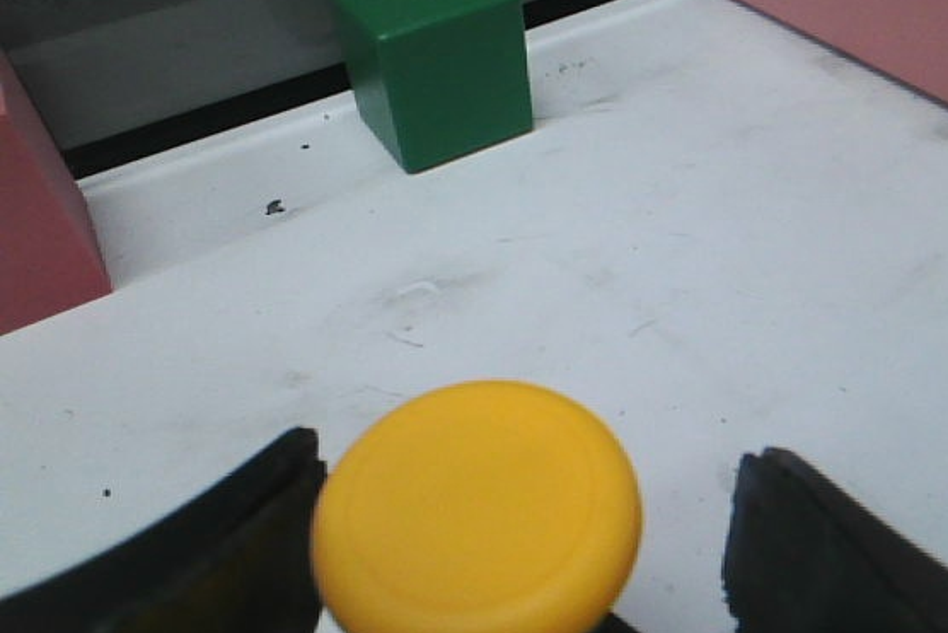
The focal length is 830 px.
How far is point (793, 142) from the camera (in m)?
0.28
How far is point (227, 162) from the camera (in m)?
0.29
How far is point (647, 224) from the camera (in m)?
0.25
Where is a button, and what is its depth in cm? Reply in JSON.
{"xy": [478, 529], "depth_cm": 9.2}
